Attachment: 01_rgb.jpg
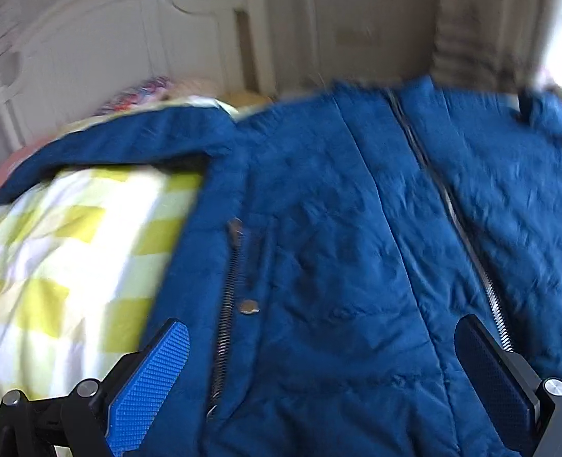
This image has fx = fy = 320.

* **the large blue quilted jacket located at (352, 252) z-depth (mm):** 235
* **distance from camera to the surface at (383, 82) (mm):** 1187
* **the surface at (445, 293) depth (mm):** 190
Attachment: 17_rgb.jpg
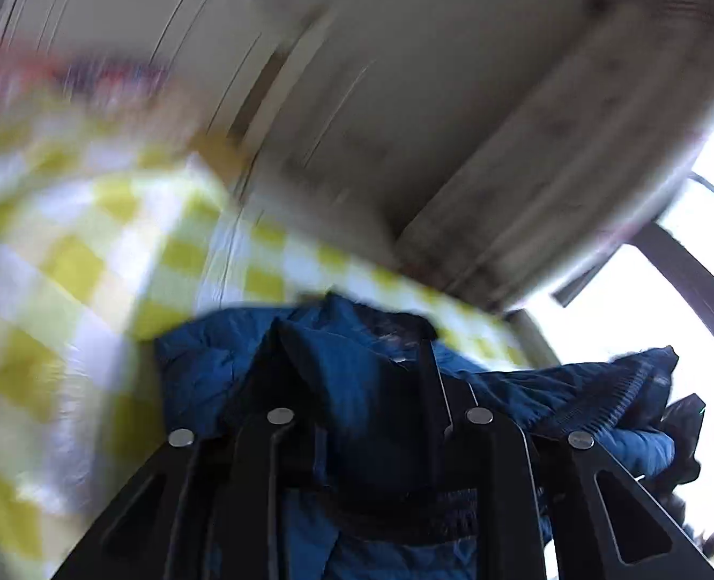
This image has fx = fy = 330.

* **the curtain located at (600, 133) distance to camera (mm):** 667
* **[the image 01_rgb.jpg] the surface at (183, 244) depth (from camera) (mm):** 283
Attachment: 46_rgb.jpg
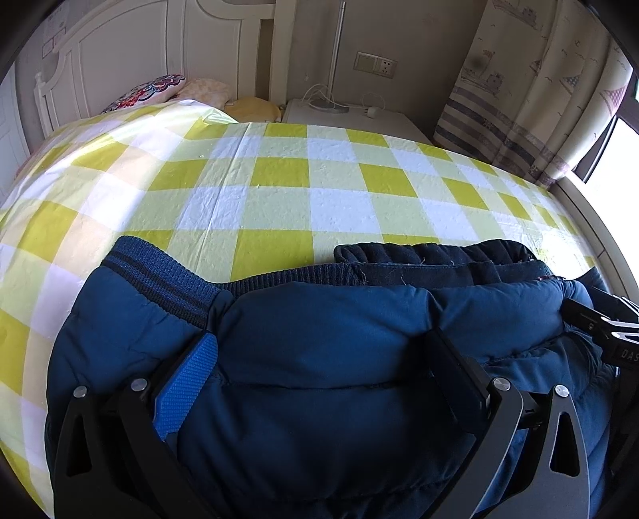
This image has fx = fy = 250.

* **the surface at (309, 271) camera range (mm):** 124
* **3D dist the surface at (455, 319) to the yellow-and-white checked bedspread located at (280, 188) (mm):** 179
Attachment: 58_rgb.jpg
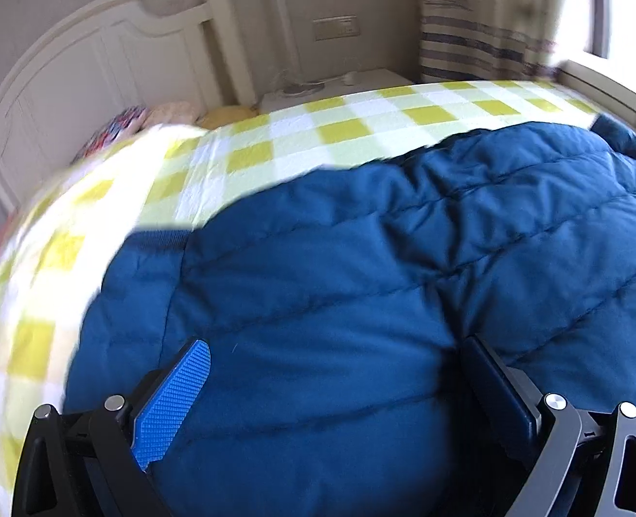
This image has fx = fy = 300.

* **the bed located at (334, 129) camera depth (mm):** 329
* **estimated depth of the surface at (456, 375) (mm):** 102
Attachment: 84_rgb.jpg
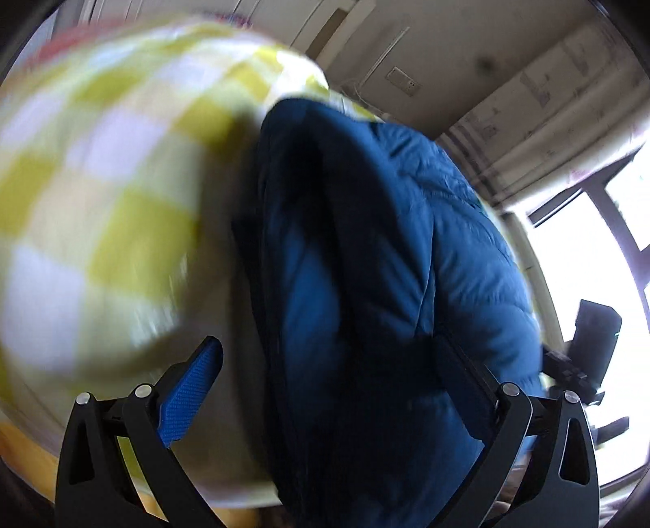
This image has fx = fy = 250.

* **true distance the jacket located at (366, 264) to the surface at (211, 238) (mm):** 90
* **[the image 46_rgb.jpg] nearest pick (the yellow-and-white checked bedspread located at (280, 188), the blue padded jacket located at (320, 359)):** blue padded jacket
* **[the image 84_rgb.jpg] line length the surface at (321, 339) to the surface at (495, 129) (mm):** 1186
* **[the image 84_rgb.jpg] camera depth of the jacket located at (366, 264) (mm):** 112
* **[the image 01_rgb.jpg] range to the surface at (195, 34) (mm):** 1052
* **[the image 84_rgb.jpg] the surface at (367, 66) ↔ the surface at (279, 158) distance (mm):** 1146
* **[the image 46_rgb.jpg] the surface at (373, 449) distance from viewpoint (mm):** 79
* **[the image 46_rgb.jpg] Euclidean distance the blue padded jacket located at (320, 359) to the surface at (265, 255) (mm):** 95
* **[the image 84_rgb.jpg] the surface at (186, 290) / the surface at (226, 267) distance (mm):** 29
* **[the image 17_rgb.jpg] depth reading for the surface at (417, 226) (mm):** 1107
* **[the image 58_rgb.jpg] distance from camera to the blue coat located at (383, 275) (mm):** 124
